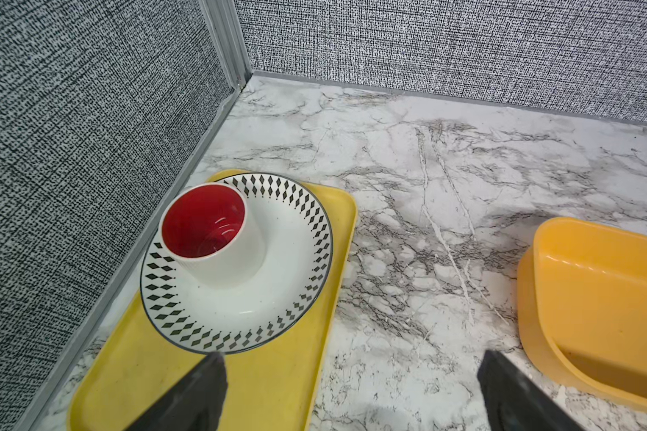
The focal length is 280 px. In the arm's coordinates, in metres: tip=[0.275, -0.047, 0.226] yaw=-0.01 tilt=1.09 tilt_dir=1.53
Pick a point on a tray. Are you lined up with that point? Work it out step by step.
Tray: at (268, 385)
Where the gripper would land if it went straight down: (339, 400)
Offset right in the image ~ -0.068 m
Offset up in the image ~ 0.011 m
Image right, in the arm's axes = (cos(yaw), sin(yaw)) = (cos(-0.01), sin(-0.01)) = (1.000, -0.010)
Image up, in the arm's axes = (-sin(yaw), cos(yaw)) = (0.010, 1.000)
Move = offset right * image right + offset up * image up = -0.068 * (1.000, -0.010) + 0.011 * (0.010, 1.000) = (-0.068, 0.012) m
Goal = tip + move = (0.275, -0.047) + (-0.068, 0.012) = (0.207, -0.035) m
Length of the move = sqrt((-0.068)**2 + 0.012**2) = 0.069 m
Lined up (within 0.02 m)? 0.069 >= 0.02, so no
